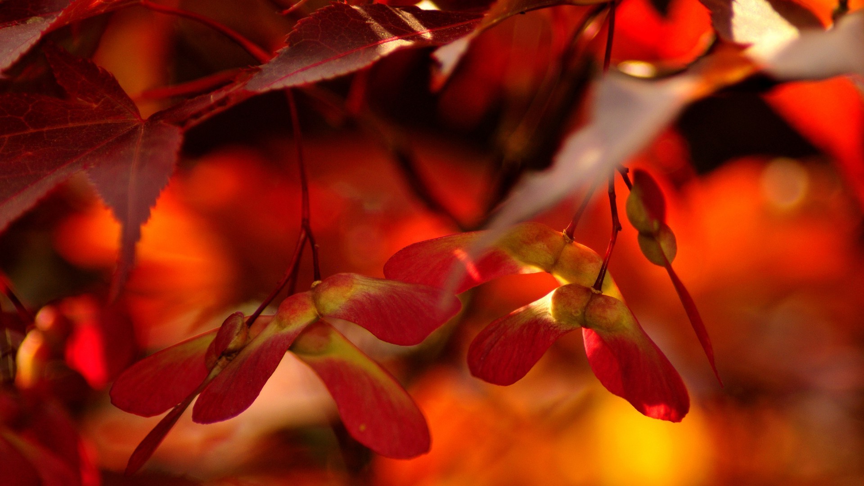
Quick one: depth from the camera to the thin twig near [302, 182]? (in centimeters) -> ~10.0 cm
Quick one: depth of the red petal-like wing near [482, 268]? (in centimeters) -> ~8.8 cm
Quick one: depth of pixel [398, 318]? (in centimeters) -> ~8.1 cm
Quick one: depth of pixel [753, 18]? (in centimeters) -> ~7.6 cm
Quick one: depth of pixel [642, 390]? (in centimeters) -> ~8.2 cm
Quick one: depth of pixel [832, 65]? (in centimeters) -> ~6.0 cm
